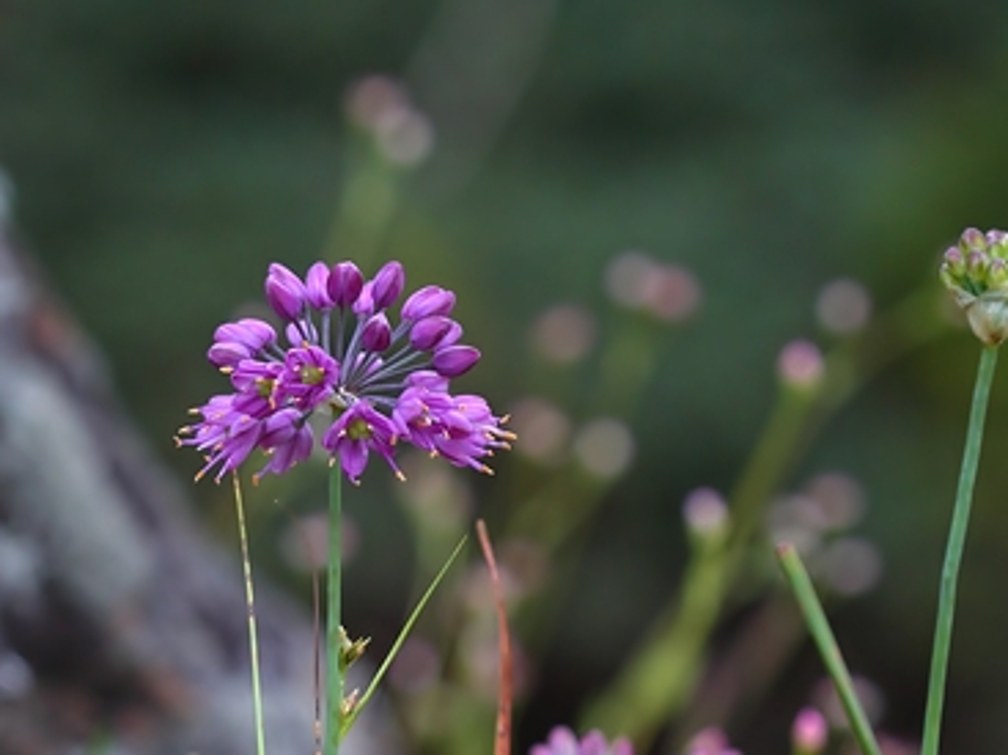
The real-world width of the flower umbel at x=344, y=377 is close to 3.7 centimetres.
The flower umbel at x=344, y=377 is at a depth of 34.7 centimetres.
